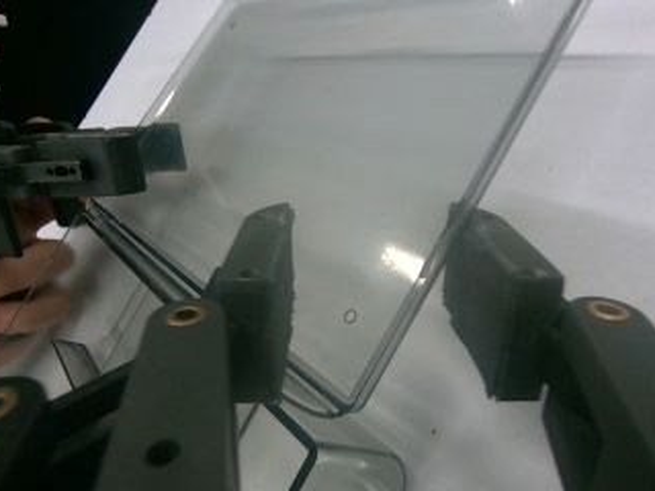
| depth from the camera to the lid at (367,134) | 6.9 inches. |
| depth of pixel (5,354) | 9.8 inches. |
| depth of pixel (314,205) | 7.0 inches. |
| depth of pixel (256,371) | 3.0 inches. |
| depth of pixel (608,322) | 2.7 inches. |
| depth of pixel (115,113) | 15.2 inches. |
